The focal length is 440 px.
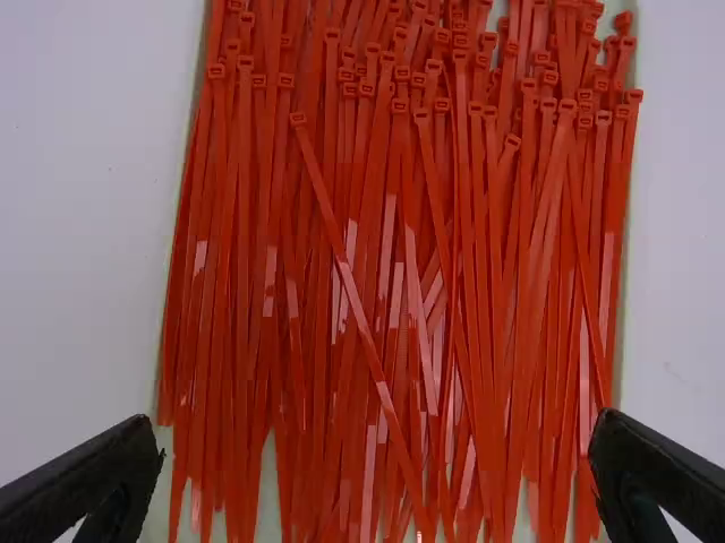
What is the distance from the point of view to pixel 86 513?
0.237ft

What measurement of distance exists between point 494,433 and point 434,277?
0.307ft

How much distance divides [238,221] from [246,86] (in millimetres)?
74

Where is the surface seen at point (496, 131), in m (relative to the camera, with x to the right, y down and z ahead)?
(0.073, -0.084, 0.258)

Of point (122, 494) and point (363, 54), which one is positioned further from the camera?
point (363, 54)

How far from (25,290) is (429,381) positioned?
0.22 meters

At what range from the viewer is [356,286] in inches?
9.55

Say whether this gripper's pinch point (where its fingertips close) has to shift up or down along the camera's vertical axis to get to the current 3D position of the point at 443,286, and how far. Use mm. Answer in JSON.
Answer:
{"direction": "up", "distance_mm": 28}

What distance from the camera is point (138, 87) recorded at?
0.801 feet

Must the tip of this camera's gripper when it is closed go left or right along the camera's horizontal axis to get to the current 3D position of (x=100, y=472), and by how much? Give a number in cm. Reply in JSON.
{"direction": "left", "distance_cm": 4.7}

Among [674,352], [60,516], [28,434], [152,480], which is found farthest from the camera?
[674,352]

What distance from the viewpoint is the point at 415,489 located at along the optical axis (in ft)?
0.78

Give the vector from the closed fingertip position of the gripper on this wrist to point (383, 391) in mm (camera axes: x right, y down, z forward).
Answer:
(6, 28, 144)

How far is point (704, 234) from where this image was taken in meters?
0.28

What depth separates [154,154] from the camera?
0.24 m

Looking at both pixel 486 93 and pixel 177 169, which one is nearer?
pixel 177 169

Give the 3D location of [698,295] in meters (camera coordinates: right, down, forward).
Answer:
(0.205, 0.013, 0.275)

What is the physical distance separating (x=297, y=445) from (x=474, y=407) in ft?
0.32

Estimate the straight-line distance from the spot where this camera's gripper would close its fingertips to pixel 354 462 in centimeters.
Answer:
15.7

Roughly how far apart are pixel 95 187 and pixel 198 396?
12.6cm

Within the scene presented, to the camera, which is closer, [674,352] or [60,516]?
[60,516]

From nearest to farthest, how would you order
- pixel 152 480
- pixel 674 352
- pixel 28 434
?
pixel 152 480, pixel 28 434, pixel 674 352

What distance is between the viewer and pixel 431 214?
0.827 ft

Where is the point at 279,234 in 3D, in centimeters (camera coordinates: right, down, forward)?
(-5.1, -2.2, 24.1)

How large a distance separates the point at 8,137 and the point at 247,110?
0.420 ft

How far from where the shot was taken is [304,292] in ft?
0.80

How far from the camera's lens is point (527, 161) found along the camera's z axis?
0.26 m
